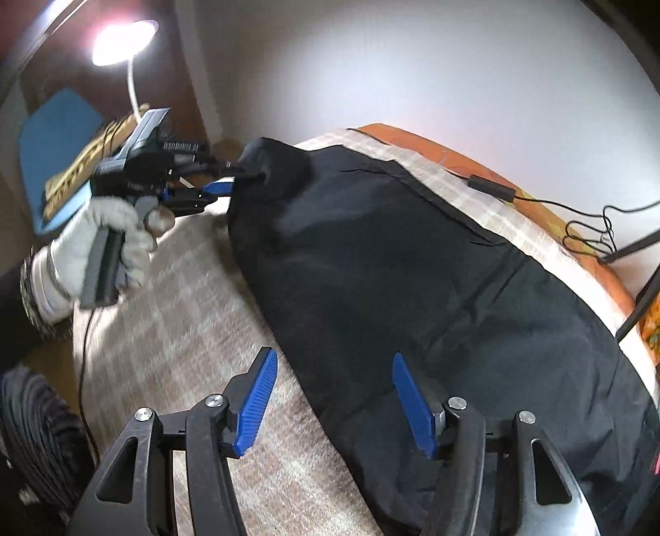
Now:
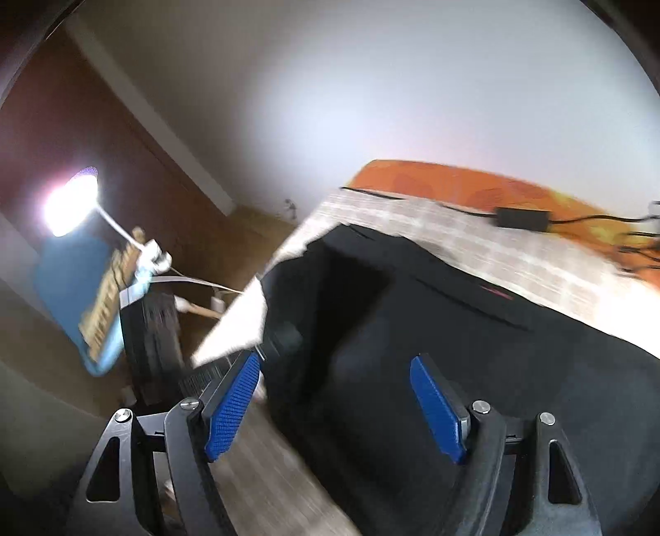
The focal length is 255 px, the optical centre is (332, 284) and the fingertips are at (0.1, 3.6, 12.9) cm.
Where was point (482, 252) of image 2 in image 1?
[453, 195]
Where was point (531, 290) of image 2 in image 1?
[490, 227]
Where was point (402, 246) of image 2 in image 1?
[393, 165]
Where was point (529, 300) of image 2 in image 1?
[489, 230]
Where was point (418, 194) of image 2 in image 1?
[411, 149]
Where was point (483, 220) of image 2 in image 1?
[459, 179]
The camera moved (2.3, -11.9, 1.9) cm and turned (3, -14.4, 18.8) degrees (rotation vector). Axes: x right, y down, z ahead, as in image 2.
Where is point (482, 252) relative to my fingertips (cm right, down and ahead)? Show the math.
Match in image 1: (453, 195)
Lens distortion: too large to triangulate
Estimated depth ~ 22.0 cm
Right of the camera ~ 14.9 cm
Down from the camera ~ -3.1 cm
Offset = (right, down, depth) - fingertips = (14.9, -3.1, 22.0) - (0.1, 3.6, 12.9) = (14.8, -6.7, 9.1) cm
Would closing now pinch that exact spot? no
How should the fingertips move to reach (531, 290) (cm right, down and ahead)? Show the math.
Match in image 1: (490, 227)
Lens distortion: too large to triangulate
Estimated depth ~ 17.6 cm
Right of the camera ~ 17.9 cm
Down from the camera ~ 0.6 cm
Offset = (right, down, depth) - fingertips = (17.9, 0.6, 17.6) - (0.1, 3.6, 12.9) = (17.8, -3.0, 4.7) cm
Would closing now pinch that exact spot? no
